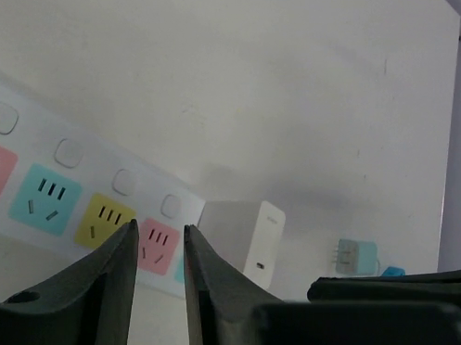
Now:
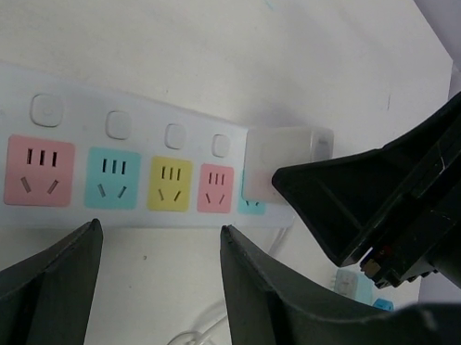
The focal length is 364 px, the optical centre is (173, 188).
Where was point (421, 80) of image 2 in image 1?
[423, 40]
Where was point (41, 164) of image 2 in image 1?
moved
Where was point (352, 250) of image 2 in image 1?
moved
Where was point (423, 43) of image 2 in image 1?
[422, 1]
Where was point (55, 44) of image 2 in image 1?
[23, 40]
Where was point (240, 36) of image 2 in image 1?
[211, 15]
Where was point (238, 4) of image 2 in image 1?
out of view
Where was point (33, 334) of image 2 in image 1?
on the gripper
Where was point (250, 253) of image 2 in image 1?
on the gripper
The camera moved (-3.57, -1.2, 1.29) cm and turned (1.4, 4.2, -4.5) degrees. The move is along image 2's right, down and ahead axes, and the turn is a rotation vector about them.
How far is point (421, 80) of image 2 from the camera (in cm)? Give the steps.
In image 1: (423, 40)
Lens distortion: small
With the camera's turn undone = (423, 40) rotated by (-1.4, -4.2, 4.5) degrees = (393, 75)
Parallax in x = 393 - 421 = -28 px
Pixels from centre = 393 - 173 = 220 px
Depth = (focal length * move right - pixels from centre * move ahead) / parallax = (364 * (-3.57) - 220 * 1.29) / (-28) = (-1299.48 - 283.8) / (-28) = -1583.28 / (-28) = 56.5 cm
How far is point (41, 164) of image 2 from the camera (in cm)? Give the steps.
In image 1: it moved, so can't triangulate
Depth by eye: about 18.1 cm
